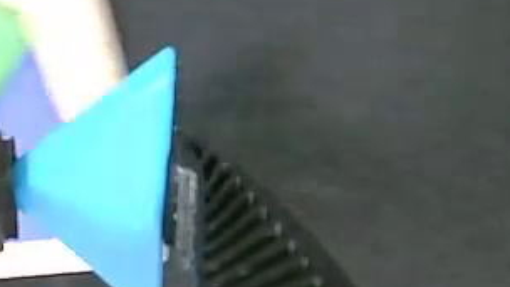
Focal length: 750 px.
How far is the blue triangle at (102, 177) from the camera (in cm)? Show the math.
True size ~ 2.7 cm
Edge pixels: (17, 171), (171, 183)
Size in pixels = sqrt((171 - 17)**2 + (183 - 171)**2) = 154 px
Distance = focal length * true size / size in pixels = 750 * 2.7 / 154 = 13.1 cm
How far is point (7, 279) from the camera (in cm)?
18.6
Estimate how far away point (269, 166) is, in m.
0.164
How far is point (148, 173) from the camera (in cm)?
11.8
